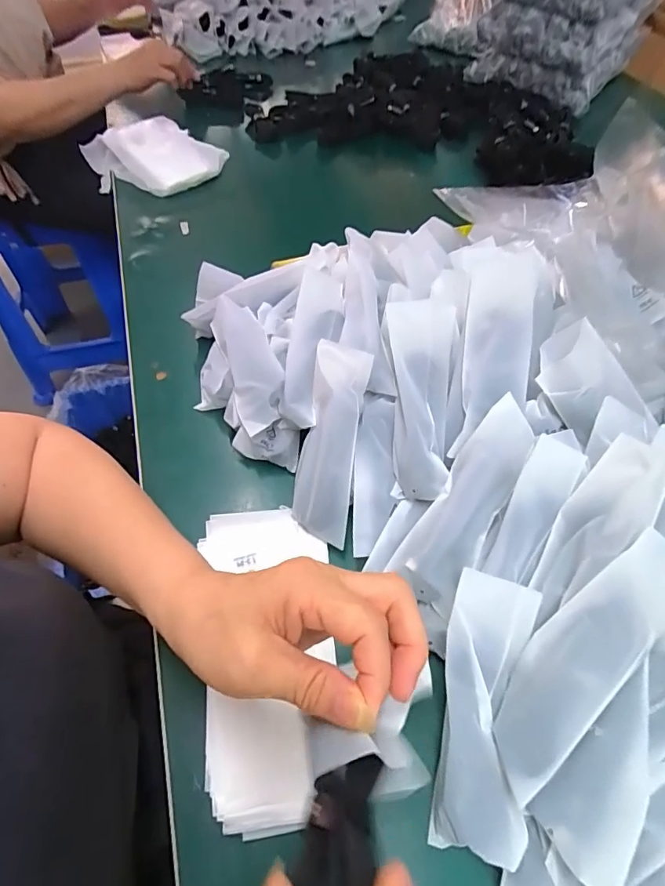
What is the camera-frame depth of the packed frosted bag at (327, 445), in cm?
37.0
